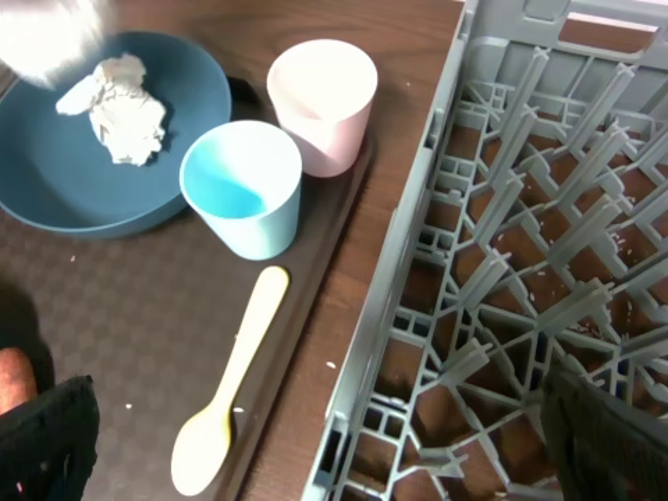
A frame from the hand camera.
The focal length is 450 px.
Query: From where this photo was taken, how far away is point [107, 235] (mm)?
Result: 321
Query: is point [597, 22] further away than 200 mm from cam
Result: yes
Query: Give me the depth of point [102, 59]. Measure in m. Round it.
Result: 0.39
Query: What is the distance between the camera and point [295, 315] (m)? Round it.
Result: 0.32
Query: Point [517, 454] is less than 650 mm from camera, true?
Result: yes
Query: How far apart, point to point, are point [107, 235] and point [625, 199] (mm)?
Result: 385
